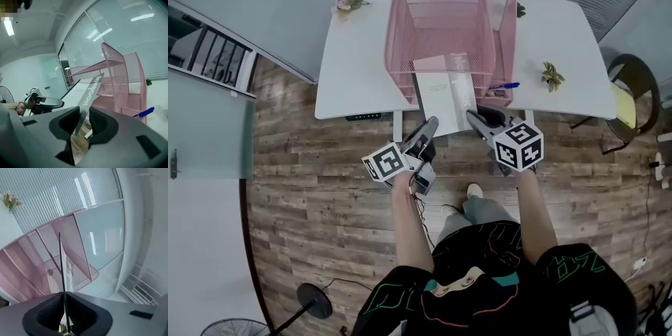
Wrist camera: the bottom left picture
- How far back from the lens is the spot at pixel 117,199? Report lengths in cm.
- 99.6 centimeters.
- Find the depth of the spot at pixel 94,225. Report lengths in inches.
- It's roughly 36.8 inches from the lens.
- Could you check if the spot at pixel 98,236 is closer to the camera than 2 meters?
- Yep
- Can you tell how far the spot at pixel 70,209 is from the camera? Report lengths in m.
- The depth is 0.690 meters.
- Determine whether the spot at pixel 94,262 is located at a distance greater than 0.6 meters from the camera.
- Yep
